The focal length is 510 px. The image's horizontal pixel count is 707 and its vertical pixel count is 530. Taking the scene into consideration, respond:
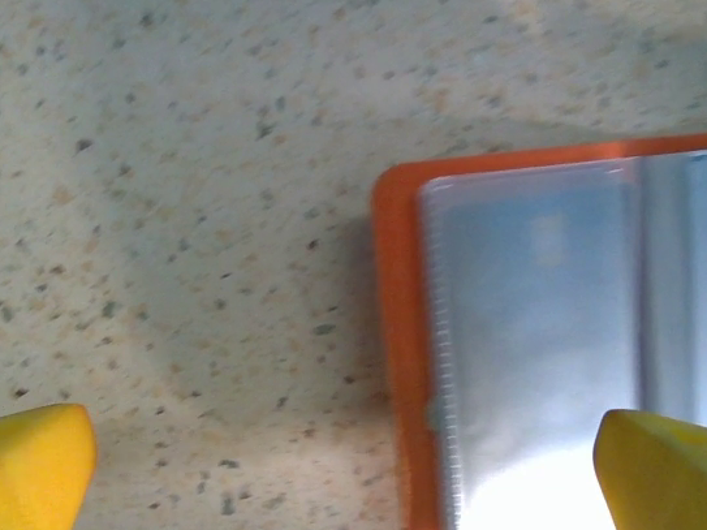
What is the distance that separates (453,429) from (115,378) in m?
0.073

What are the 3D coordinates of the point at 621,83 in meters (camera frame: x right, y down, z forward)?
(0.068, -0.046, 0.128)

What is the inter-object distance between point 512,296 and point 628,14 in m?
0.080

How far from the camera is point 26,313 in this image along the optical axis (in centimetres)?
10.4

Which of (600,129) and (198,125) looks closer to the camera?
(198,125)

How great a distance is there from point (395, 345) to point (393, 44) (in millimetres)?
67

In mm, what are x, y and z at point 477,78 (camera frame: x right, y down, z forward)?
(29, -44, 119)

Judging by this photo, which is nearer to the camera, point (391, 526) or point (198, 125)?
point (198, 125)

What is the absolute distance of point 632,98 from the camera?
129 millimetres

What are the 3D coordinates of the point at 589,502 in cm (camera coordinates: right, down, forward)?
(5.5, 5.5, 12.1)

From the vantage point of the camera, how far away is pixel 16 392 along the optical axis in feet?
0.347

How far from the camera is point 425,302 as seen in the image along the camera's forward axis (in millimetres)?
100

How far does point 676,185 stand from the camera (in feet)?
0.400

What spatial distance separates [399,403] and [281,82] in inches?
2.84

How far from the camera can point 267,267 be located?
0.375 ft

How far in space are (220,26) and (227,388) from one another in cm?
8.0

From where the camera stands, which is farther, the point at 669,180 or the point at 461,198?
the point at 669,180

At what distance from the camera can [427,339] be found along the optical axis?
3.97 inches

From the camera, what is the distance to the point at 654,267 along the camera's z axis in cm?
12.4

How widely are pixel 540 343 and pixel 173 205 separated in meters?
0.084

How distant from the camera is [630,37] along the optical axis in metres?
0.127
